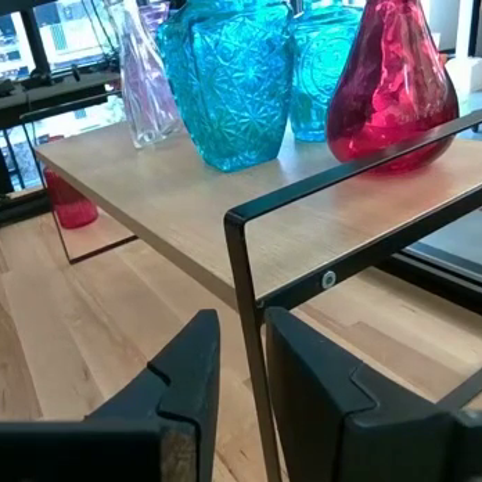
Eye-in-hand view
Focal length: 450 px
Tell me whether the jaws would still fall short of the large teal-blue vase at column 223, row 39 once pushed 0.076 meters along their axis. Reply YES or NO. YES.
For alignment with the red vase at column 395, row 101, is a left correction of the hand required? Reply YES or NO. NO.
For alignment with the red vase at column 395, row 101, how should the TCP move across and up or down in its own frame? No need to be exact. 3 inches right; 2 inches up.
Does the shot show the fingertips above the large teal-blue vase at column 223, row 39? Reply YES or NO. NO.
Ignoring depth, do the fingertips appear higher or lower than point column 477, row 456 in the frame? Higher.
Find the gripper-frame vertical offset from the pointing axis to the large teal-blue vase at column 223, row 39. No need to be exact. 3 inches up.
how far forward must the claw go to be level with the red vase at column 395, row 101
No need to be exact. About 6 inches.
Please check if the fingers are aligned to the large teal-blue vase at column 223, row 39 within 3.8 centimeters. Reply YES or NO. NO.
